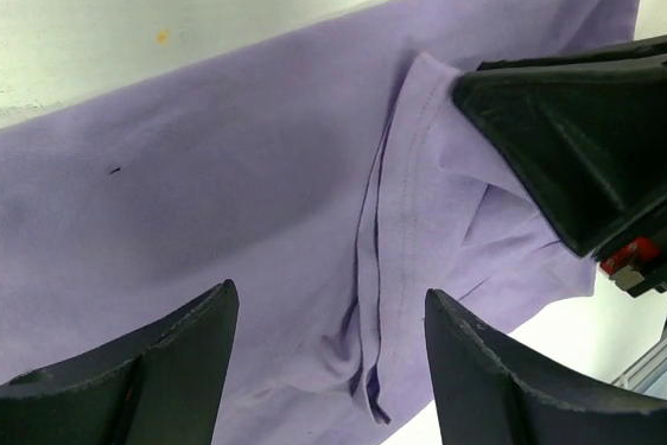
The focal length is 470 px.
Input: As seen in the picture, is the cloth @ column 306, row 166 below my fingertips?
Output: No.
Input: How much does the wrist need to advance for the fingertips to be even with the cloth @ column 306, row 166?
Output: ~6.3 centimeters.
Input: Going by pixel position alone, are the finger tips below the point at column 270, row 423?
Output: No.
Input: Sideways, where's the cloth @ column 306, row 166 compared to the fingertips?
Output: Left by 1.2 centimeters.
